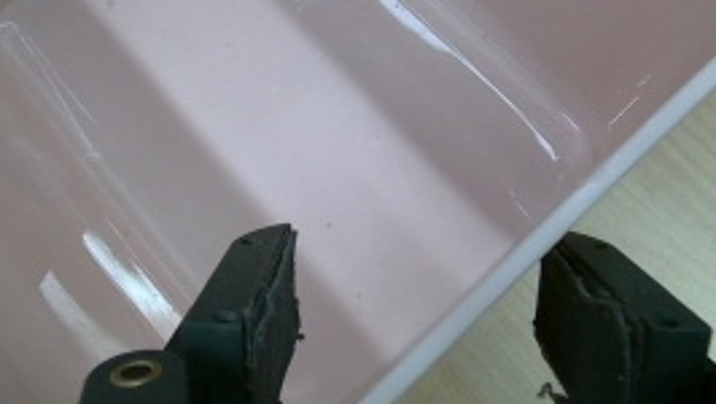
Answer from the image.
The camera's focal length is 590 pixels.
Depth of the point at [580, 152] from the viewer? 206 mm.
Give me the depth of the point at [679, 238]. 197 mm.
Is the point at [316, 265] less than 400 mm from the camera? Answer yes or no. Yes.
